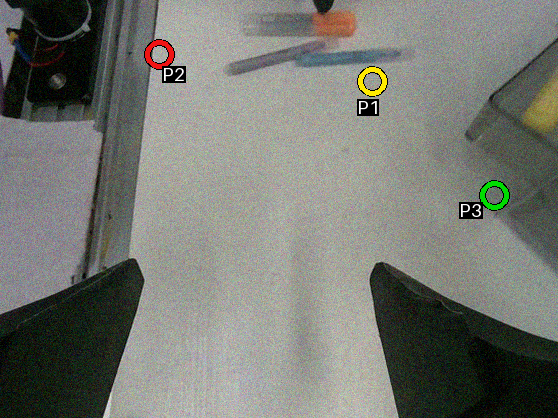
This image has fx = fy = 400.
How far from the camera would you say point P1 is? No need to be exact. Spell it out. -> Forty-one centimetres.
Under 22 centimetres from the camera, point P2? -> No.
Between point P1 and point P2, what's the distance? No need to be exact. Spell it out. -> Twenty-three centimetres.
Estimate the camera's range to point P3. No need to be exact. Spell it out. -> Thirty-six centimetres.
